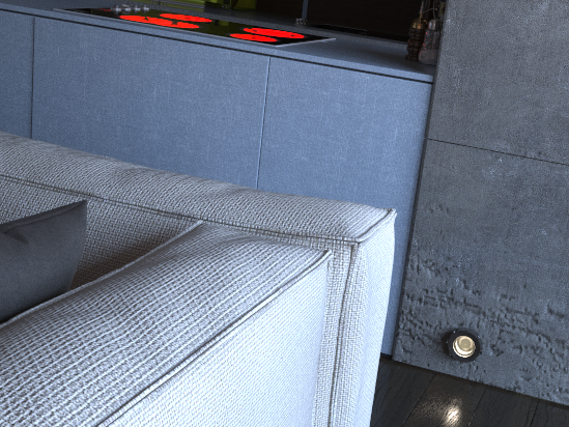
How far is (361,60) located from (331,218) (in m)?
1.03

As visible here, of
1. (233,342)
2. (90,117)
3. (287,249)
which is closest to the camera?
(233,342)

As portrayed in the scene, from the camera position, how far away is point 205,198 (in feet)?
5.79

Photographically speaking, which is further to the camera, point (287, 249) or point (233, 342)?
point (287, 249)

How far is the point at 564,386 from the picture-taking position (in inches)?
98.0

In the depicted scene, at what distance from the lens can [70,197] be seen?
180 centimetres

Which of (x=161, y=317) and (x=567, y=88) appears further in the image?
(x=567, y=88)

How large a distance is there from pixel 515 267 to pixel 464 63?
570 mm

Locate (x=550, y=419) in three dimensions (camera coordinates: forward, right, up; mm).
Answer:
(2426, 718, -555)

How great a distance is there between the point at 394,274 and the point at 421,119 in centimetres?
45

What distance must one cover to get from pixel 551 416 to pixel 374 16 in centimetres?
357

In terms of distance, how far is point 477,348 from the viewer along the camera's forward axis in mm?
2539

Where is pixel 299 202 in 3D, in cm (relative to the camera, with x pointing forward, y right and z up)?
(175, 3, 2)

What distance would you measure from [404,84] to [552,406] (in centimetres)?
98

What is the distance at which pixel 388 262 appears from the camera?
1.79 metres

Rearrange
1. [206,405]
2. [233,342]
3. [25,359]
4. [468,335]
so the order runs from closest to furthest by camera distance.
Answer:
[25,359], [206,405], [233,342], [468,335]

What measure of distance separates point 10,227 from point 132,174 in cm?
54

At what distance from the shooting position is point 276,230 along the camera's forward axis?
166cm

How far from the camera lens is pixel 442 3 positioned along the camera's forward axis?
5204mm

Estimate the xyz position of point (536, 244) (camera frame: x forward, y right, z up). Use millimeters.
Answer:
(2433, 678, -82)

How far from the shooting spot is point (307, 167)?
266 cm

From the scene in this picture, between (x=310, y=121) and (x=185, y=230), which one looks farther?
(x=310, y=121)

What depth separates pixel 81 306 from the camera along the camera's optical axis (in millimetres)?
1211
